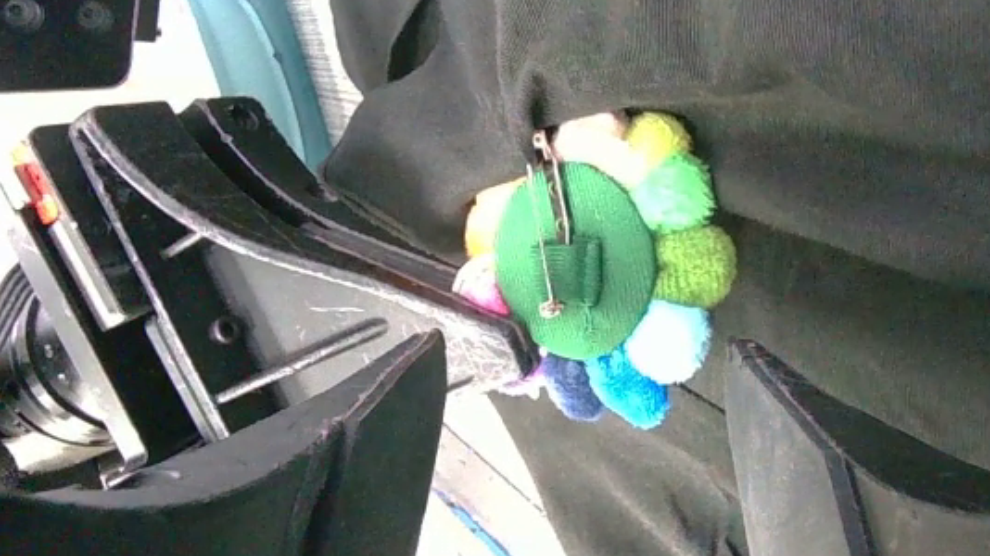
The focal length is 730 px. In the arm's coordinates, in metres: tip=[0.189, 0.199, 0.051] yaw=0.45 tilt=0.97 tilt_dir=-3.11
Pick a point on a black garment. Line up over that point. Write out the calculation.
Black garment: at (907, 25)
Going straight down, the gripper lands at: (609, 335)
Offset right in the image ≈ 0.034 m
Offset up in the image ≈ 0.066 m
Image right, in the arm's axes = (cos(yaw), sin(yaw)) = (cos(0.45), sin(0.45)) = (0.900, 0.435)
Image up, in the arm's axes = (-sin(yaw), cos(yaw)) = (-0.435, 0.900)
Move = offset right × image right + offset up × image up = 0.034 × (0.900, 0.435) + 0.066 × (-0.435, 0.900) = (0.002, 0.074) m
Target = tip + move = (0.189, 0.199) + (0.002, 0.074) = (0.191, 0.273) m
Distance to move = √(0.002² + 0.074²) = 0.074 m
Lined up to begin with (within 0.02 m)? 0.074 ≥ 0.02, so no
